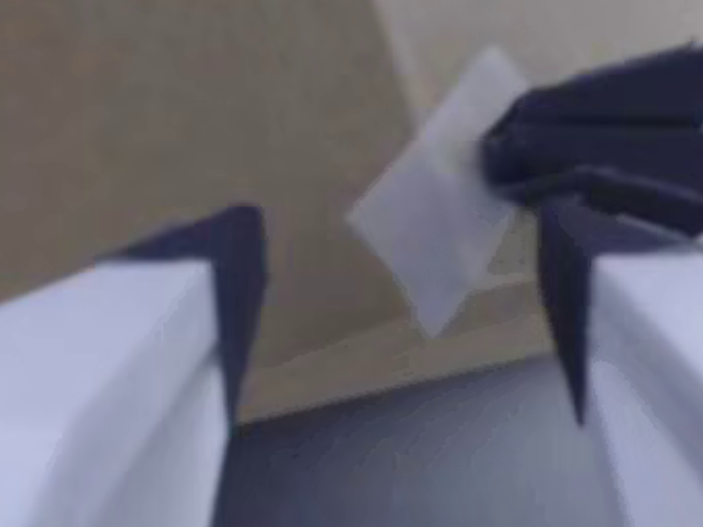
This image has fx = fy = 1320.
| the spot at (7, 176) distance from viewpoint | 9.2 inches |
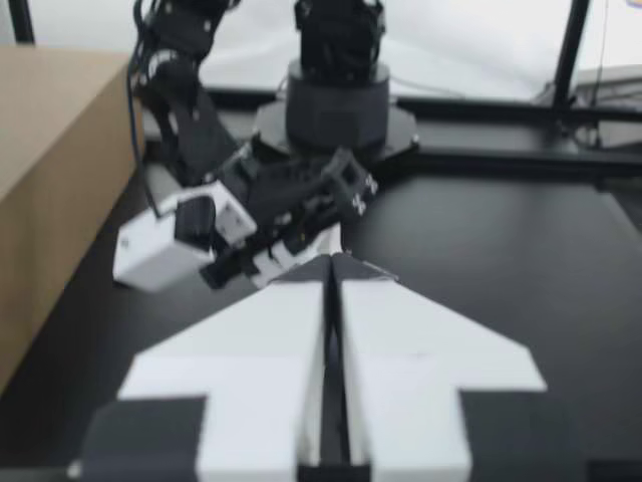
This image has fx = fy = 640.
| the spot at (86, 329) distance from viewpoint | 19.7 inches |
